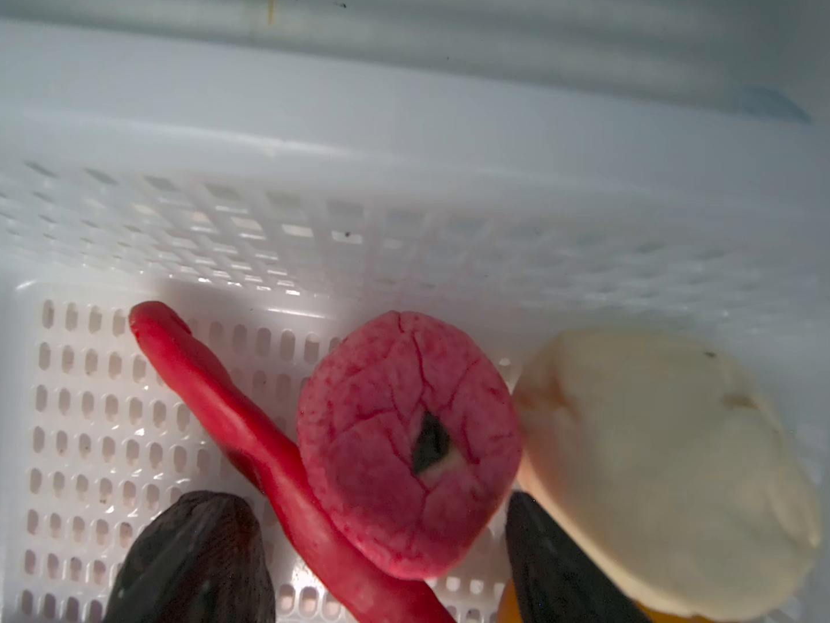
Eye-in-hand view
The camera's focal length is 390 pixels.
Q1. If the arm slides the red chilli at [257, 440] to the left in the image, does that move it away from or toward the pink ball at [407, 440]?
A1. away from

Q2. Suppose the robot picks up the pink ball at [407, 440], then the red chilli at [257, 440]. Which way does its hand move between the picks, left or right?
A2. left

